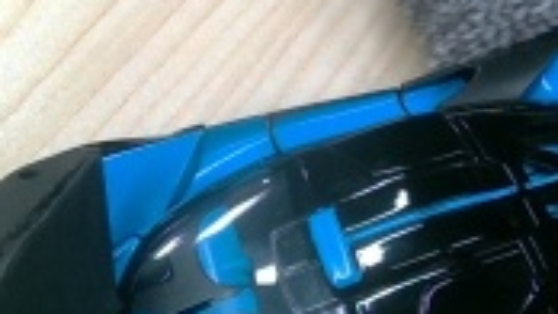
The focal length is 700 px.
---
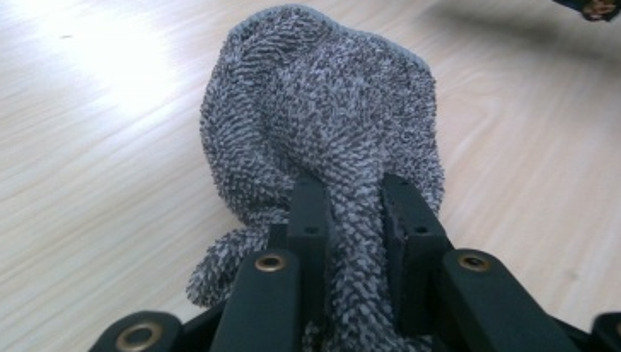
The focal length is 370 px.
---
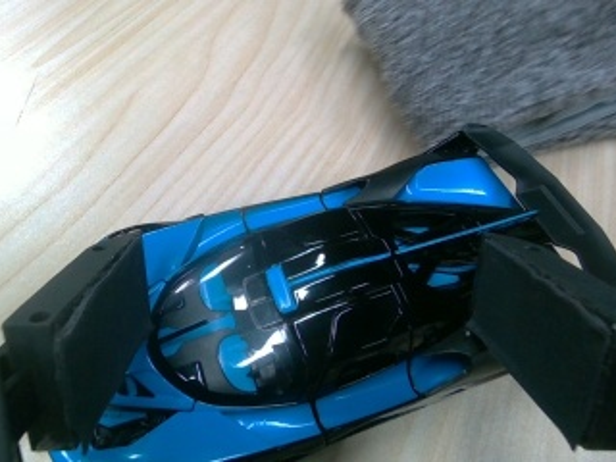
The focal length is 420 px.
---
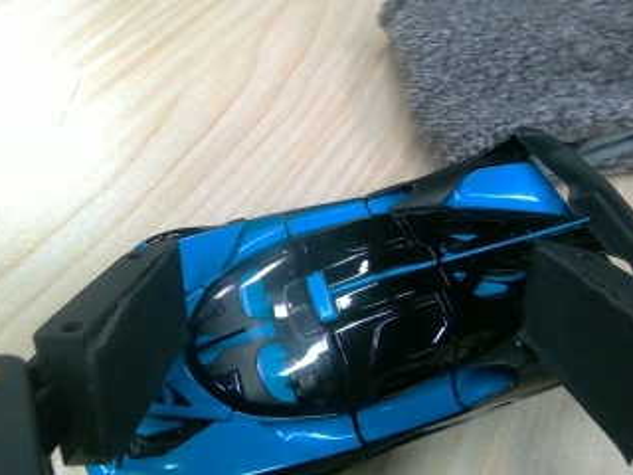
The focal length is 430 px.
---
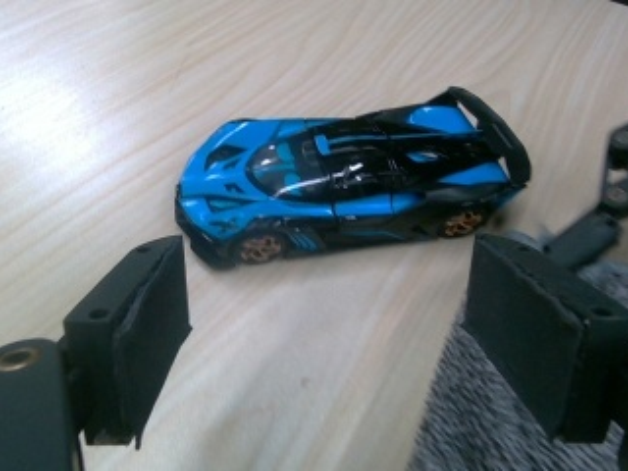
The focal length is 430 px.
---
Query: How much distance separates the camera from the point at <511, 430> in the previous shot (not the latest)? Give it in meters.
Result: 0.115 meters
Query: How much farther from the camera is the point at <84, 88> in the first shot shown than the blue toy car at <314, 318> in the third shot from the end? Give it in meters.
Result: 0.066 meters
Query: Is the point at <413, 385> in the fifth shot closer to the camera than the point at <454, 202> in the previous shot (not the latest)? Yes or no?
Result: No
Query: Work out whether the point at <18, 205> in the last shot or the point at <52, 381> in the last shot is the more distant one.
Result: The point at <18, 205> in the last shot
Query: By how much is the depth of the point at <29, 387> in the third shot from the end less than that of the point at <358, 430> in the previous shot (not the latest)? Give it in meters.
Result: 0.034 meters
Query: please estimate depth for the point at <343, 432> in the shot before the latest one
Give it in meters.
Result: 0.091 meters
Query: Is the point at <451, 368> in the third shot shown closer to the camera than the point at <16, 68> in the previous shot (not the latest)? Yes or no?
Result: Yes
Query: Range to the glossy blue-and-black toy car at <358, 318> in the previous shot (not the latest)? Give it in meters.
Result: 0.093 meters
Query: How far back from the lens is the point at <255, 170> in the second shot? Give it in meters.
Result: 0.109 meters
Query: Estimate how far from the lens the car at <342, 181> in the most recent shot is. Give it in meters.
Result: 0.178 meters
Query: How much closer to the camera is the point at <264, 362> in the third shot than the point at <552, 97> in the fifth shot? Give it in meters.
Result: 0.201 meters
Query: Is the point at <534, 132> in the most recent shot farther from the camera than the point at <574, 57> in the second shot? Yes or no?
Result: No
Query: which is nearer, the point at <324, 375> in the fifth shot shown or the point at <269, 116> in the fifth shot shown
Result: The point at <324, 375> in the fifth shot shown
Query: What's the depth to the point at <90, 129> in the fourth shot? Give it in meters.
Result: 0.161 meters
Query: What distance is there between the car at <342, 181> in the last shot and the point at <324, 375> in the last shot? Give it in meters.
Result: 0.077 meters
